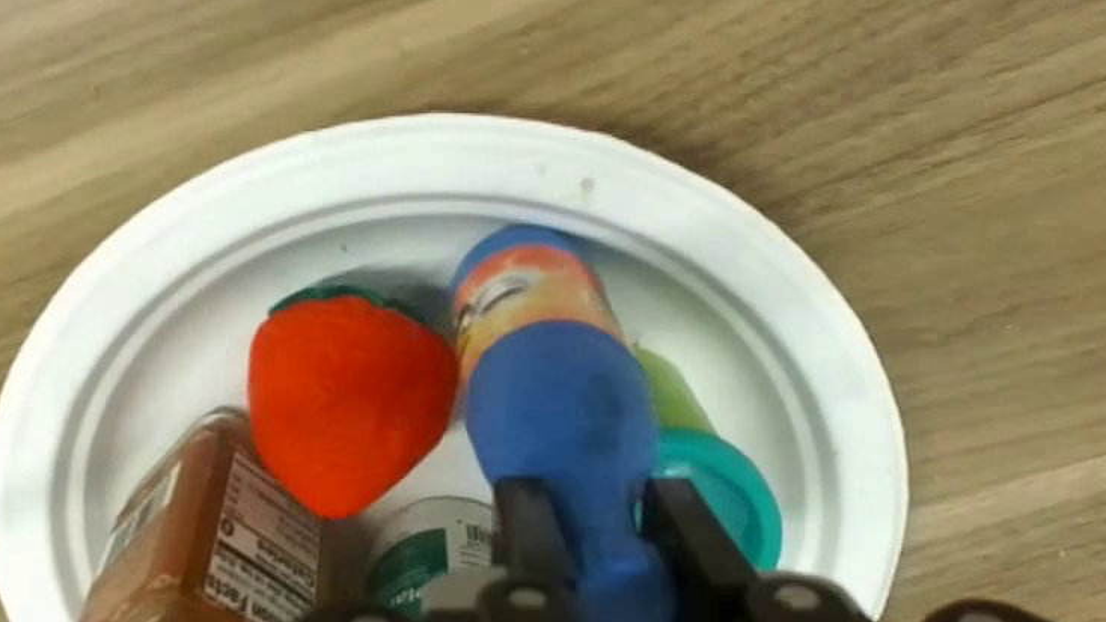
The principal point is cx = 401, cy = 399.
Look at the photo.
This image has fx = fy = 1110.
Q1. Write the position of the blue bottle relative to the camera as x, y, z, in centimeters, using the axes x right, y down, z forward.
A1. (2.6, 0.2, 17.5)

